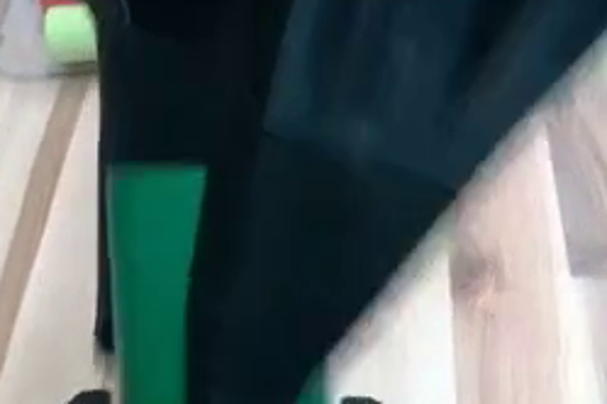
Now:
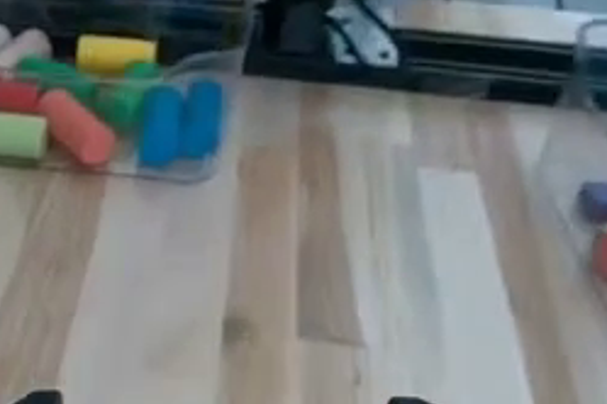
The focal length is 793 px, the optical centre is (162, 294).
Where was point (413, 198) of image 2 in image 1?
out of view
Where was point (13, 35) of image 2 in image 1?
out of view
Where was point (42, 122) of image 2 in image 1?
hidden
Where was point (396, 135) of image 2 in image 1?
out of view
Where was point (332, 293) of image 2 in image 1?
out of view
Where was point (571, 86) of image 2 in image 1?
out of view
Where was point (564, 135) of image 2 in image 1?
out of view
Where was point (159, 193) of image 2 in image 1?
hidden
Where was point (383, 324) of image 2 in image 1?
out of view
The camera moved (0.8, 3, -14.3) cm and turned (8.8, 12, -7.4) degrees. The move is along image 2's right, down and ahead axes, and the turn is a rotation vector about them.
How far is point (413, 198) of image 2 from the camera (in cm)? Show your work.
Same point in image 1: out of view, so can't triangulate
Depth by eye ≈ 56.2 cm
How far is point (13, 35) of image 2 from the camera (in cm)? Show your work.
Same point in image 1: out of view, so can't triangulate
Depth by eye ≈ 65.7 cm
